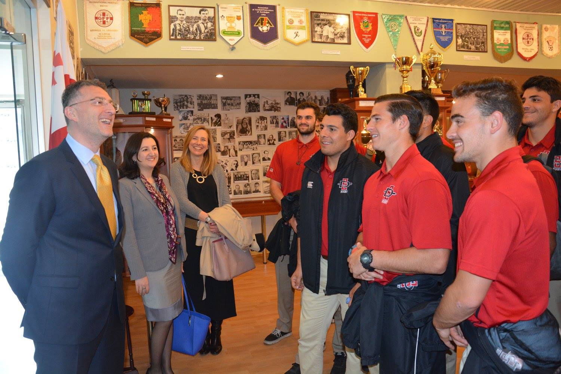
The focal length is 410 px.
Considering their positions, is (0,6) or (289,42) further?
(289,42)

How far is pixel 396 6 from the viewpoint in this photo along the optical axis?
5.49m

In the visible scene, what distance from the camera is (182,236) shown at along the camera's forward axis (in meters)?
2.98

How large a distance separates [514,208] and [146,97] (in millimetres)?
5340

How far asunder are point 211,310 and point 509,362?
244cm

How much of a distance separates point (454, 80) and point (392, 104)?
6.47 m

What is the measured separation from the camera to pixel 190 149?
11.0 feet

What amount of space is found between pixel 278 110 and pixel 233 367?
5585mm

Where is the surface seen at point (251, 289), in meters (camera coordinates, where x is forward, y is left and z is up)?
(5.10, 0.36, -1.26)

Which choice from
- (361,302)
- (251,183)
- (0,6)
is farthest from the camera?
(251,183)

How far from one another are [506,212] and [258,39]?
14.2ft

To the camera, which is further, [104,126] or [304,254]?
[304,254]

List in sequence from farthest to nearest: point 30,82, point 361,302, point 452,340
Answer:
point 30,82 > point 361,302 > point 452,340

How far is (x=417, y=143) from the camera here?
2.43 meters

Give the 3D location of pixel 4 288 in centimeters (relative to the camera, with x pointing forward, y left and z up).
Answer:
(225, 150, -56)

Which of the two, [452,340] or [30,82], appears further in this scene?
[30,82]

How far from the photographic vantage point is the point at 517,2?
5.72 m

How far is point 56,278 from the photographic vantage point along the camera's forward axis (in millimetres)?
1667

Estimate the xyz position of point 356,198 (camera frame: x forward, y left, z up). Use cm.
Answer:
(234, -43, -6)

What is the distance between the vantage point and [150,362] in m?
2.81

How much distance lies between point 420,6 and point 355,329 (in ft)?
16.6

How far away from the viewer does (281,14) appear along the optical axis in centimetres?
507

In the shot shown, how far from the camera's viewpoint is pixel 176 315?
2781mm
